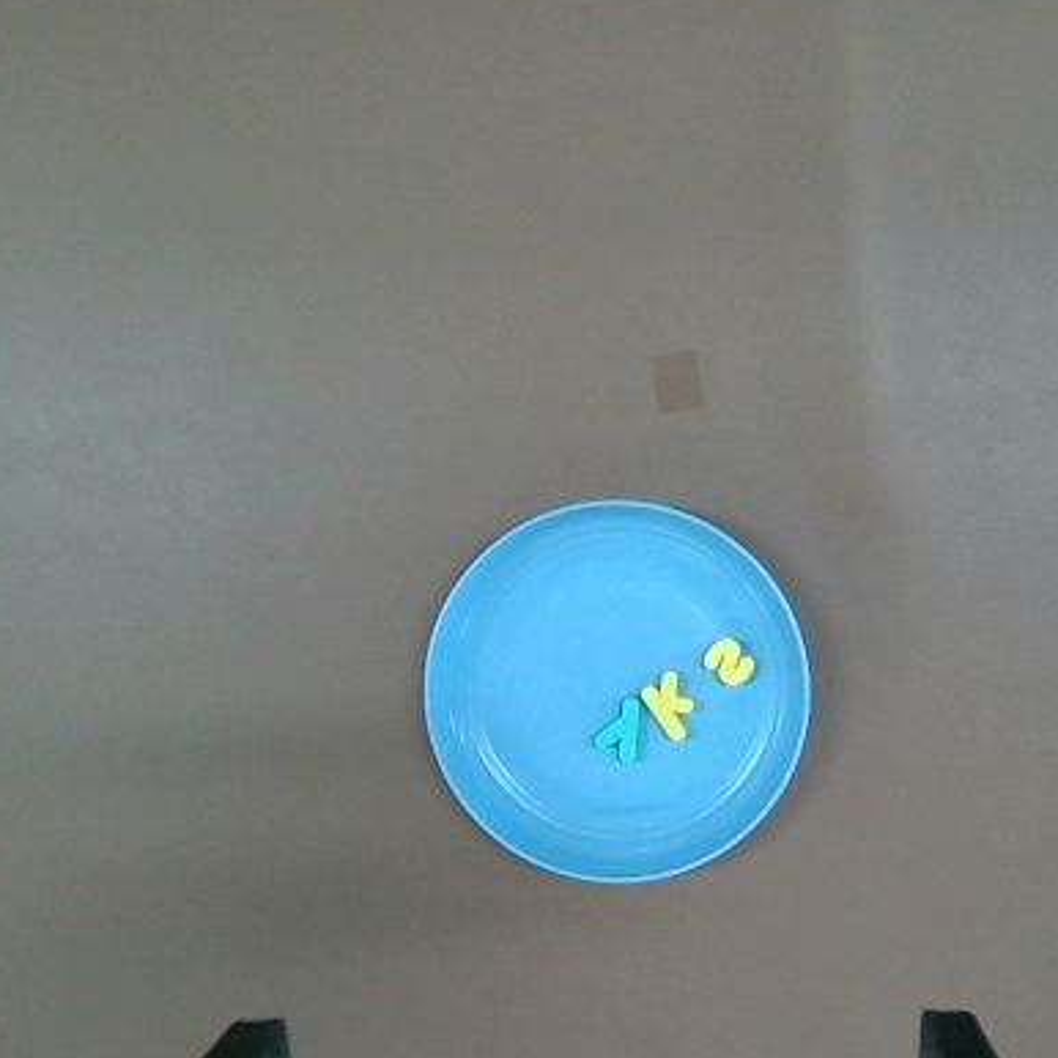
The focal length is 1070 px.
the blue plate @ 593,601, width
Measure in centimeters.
Roughly 19.7 cm.
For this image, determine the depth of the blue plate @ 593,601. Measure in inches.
21.9 in, roughly.
